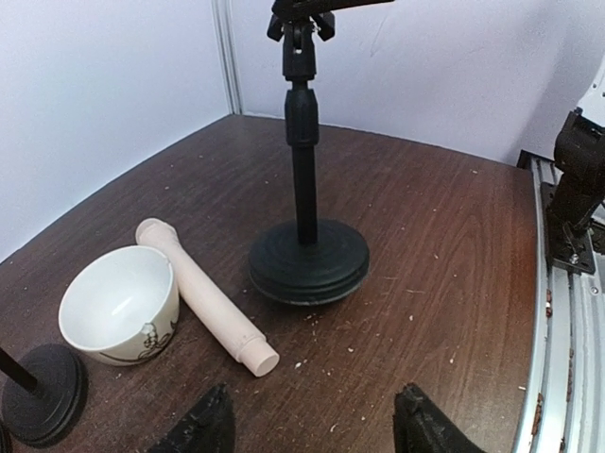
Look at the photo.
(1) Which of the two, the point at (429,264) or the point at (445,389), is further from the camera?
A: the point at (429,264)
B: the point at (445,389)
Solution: A
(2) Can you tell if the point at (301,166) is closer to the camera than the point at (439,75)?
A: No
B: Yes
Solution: B
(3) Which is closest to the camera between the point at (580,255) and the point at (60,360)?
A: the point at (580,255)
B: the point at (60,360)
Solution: B
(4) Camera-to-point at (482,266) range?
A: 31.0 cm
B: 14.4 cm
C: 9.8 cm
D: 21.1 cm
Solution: A
